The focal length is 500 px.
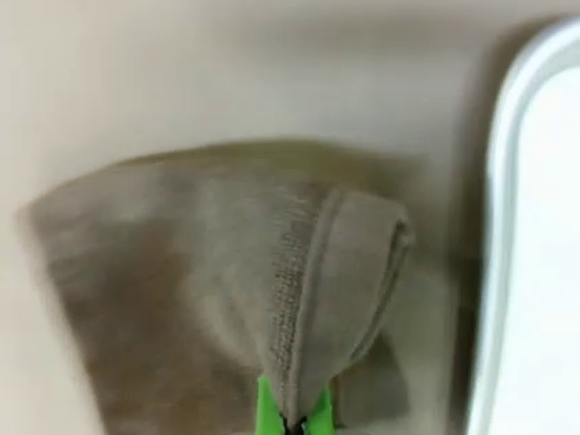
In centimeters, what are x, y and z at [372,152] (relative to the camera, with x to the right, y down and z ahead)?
(3.0, -2.4, 18.3)

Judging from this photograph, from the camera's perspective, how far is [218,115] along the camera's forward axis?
190mm

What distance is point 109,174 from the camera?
20.0 centimetres

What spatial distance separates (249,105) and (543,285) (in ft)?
0.438

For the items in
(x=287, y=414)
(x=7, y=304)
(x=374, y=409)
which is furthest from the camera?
(x=7, y=304)

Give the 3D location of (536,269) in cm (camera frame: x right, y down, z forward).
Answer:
(9.6, 1.9, 18.0)

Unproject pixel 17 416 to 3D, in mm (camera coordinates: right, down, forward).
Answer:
(-164, 117, 254)

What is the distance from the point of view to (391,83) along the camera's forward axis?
0.176 meters

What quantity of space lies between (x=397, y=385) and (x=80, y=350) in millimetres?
148

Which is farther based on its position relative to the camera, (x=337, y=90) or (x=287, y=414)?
(x=337, y=90)

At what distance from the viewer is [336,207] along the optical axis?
12.6cm

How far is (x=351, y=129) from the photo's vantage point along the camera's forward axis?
0.600 feet

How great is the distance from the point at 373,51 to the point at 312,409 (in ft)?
0.404

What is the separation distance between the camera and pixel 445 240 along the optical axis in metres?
0.186

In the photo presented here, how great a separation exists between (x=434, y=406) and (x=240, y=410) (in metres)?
0.084

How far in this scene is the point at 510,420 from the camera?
7.69 inches

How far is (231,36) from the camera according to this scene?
18.1 cm

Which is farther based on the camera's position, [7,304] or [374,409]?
[7,304]

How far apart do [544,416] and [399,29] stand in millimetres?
173

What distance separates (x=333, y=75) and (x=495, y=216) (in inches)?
2.97

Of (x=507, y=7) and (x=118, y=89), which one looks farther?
(x=118, y=89)

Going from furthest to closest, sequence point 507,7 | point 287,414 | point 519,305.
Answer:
1. point 519,305
2. point 507,7
3. point 287,414

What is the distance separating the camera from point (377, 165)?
0.184m
